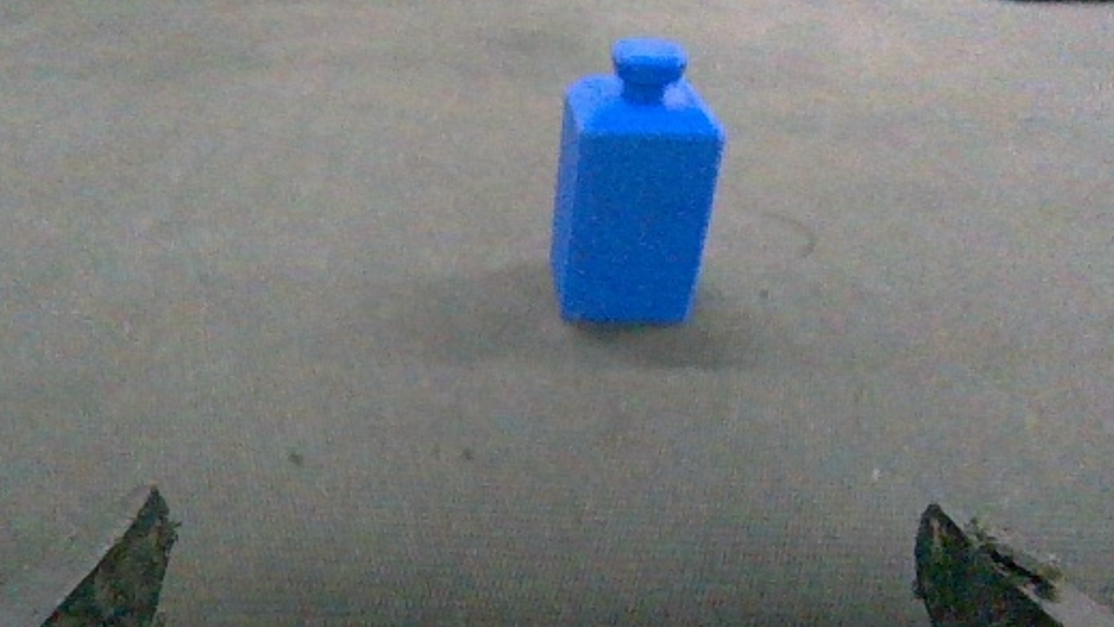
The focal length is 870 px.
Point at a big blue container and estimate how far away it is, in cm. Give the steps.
Location: (640, 136)
Edges: (624, 324), (653, 39)
Size in pixels = √((653 − 624)² + (324 − 39)²) = 286 px
Real size ≈ 9.3 cm
Depth = focal length × real size ÷ size in pixels = 870 × 9.3 ÷ 286 = 28.3 cm
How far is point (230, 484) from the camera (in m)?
0.230
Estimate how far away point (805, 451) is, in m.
0.248
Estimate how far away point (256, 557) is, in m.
0.215
